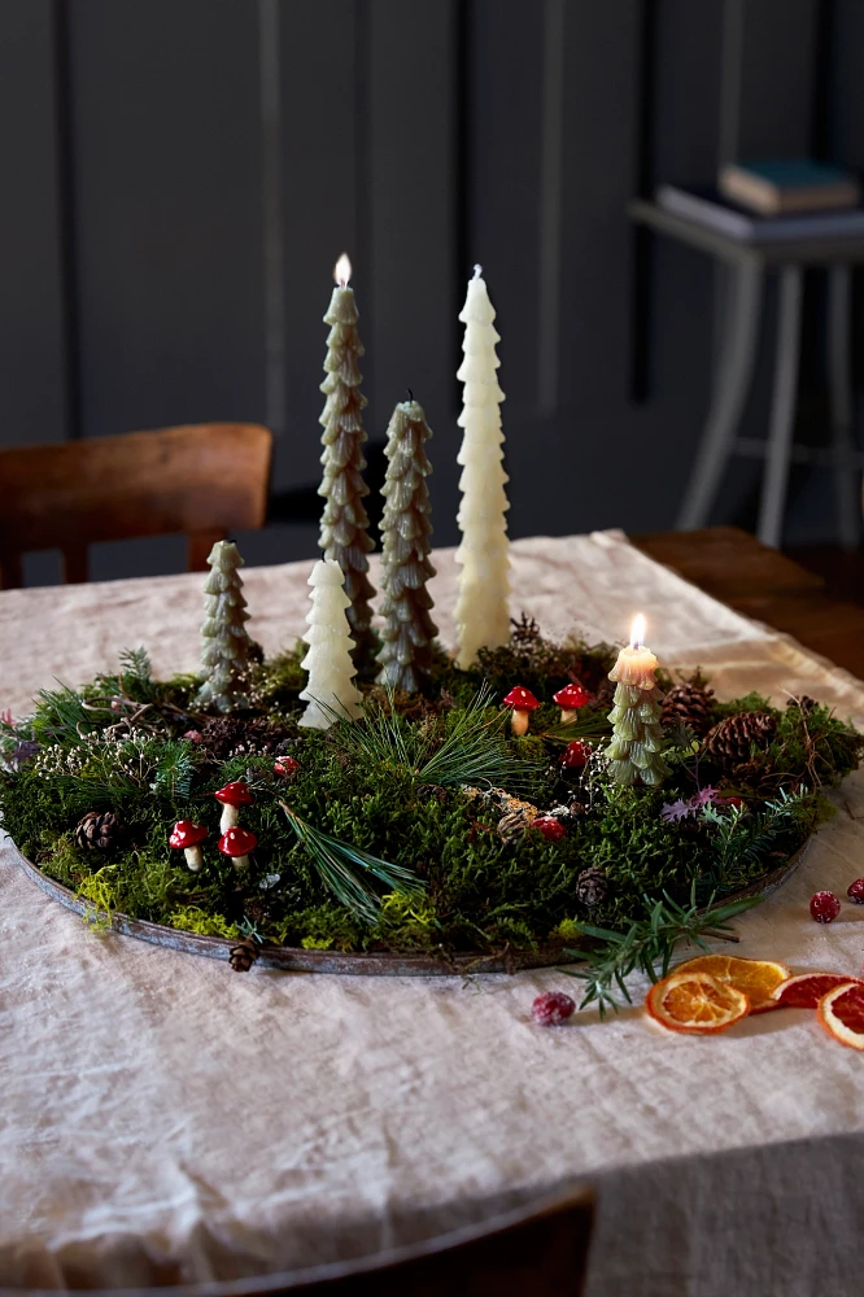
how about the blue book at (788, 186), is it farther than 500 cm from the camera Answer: Nope.
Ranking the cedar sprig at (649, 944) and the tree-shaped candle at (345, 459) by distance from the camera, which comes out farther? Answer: The tree-shaped candle.
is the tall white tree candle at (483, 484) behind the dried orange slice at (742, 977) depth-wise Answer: Yep.
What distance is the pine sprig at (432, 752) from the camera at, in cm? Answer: 144.1 cm.
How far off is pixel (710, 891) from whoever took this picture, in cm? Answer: 135.7 cm.
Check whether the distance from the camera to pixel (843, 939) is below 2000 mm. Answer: Yep.
